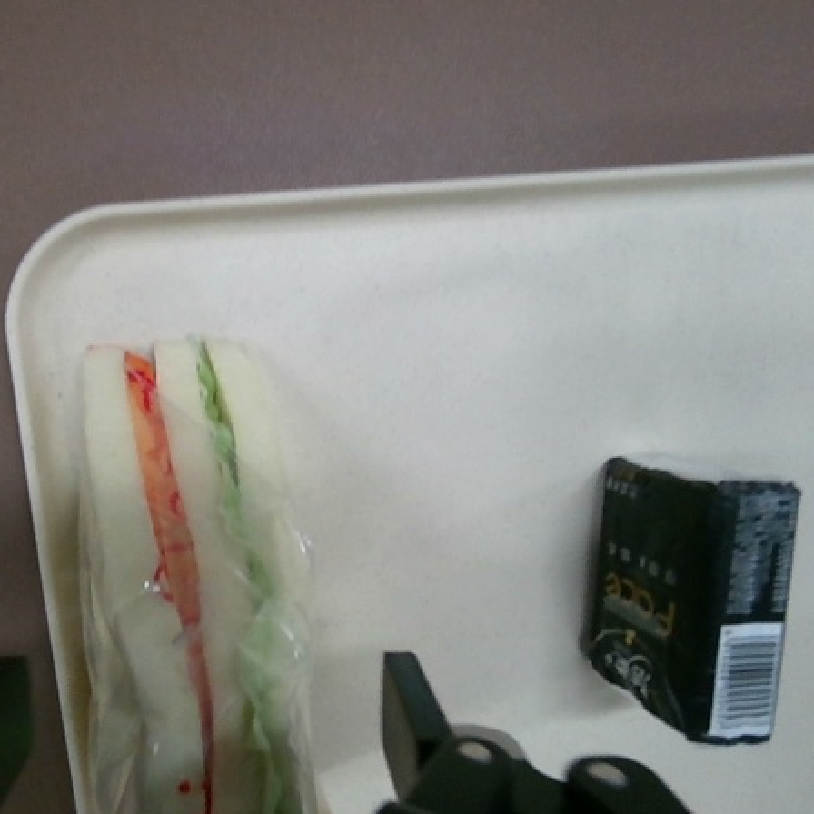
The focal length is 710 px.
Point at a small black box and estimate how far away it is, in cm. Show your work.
Position in the image: (693, 567)
Opposite edges: (675, 725), (703, 473)
Size in pixels = √((703 − 675)² + (725 − 473)²) = 254 px
Real size ≈ 7.1 cm
Distance from the camera = focal length × real size / size in pixels = 710 × 7.1 / 254 = 19.8 cm
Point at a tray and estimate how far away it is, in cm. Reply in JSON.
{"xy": [471, 340], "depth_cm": 22.5}
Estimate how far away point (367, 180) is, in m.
0.218
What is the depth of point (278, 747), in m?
0.162
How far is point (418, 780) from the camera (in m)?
0.102
